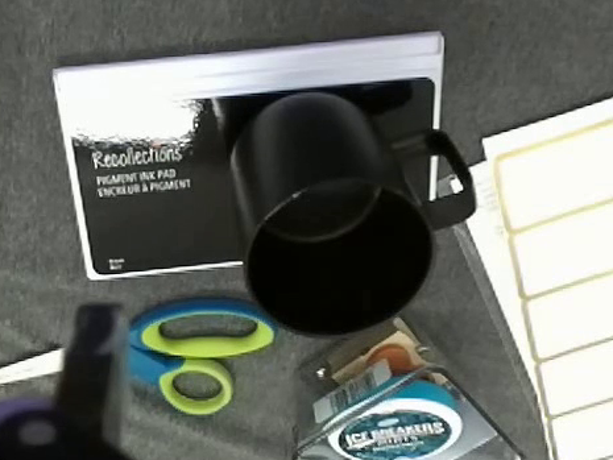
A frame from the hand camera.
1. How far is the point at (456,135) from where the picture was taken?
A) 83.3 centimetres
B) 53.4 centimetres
B) 53.4 centimetres
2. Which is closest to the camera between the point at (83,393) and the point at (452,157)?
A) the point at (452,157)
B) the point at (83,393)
B) the point at (83,393)
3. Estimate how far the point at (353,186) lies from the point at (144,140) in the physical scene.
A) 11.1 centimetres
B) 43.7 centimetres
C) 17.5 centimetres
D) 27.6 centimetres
A) 11.1 centimetres
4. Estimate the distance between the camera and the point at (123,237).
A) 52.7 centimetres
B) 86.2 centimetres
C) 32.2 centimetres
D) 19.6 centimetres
A) 52.7 centimetres
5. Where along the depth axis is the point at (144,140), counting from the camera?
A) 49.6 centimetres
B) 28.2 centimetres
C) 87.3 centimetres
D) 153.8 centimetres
A) 49.6 centimetres
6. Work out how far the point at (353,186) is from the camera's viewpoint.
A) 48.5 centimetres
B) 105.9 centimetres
A) 48.5 centimetres
